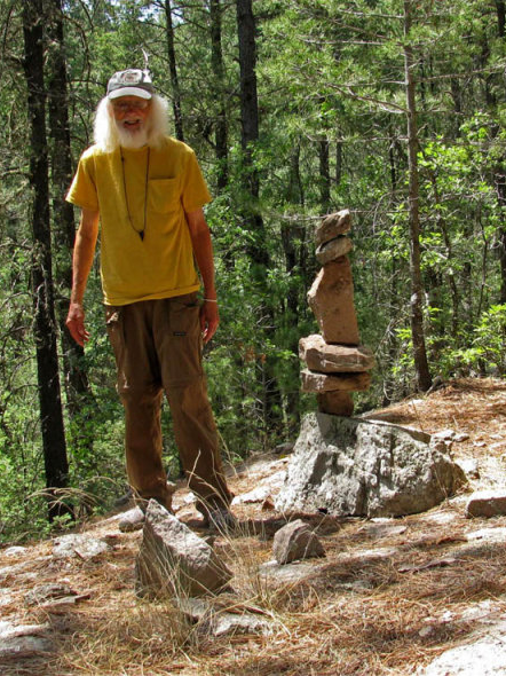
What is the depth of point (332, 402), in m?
5.38
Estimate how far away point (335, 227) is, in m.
5.33
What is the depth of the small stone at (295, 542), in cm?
380.5
